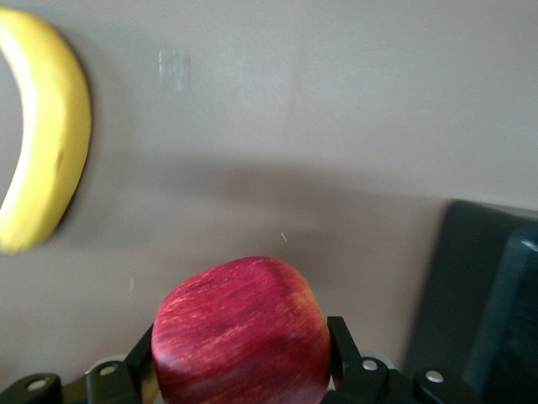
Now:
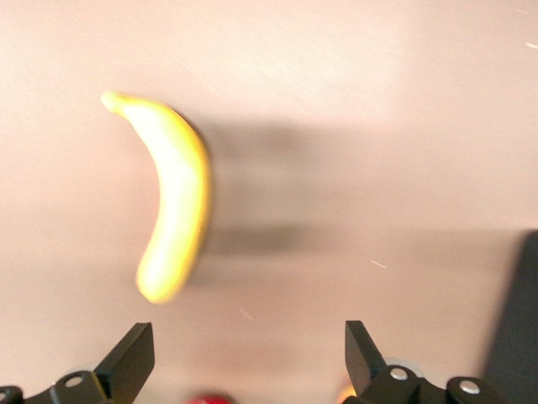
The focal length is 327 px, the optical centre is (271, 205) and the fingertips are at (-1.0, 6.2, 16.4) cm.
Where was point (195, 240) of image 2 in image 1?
[58, 178]
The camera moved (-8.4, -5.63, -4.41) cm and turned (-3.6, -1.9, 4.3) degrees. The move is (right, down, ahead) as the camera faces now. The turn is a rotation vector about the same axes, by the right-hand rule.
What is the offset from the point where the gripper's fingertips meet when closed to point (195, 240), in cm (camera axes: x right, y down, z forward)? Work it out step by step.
Same point in image 1: (58, 178)
Lens distortion: small
With the camera's turn undone = (58, 178) rotated by (3.6, 1.9, -4.3) degrees = (70, 173)
Shift in x = 70 − 195 = -125 px
Pixels from centre = 70 − 271 = -201 px
Depth = (focal length × move right − pixels from centre × move ahead) ÷ shift = (327 × (-8.4) − (-201) × (-4.41)) ÷ (-125) = (-2746.8 − 886.41) ÷ (-125) = -3633.21 ÷ (-125) = 29.1 cm
Right of the camera = (x − centre x) × depth ÷ focal length = (195 − 271) × 29.1 ÷ 327 = -6.8 cm
Down from the camera = (y − centre y) × depth ÷ focal length = (240 − 205) × 29.1 ÷ 327 = 3.1 cm
From the fingertips = (right, down, depth) − fingertips = (-6.8, 3.1, 29.1) − (-1.0, 6.2, 16.4) = (-5.8, -3.1, 12.7) cm
If I closed now, would that point be between the fingertips? no
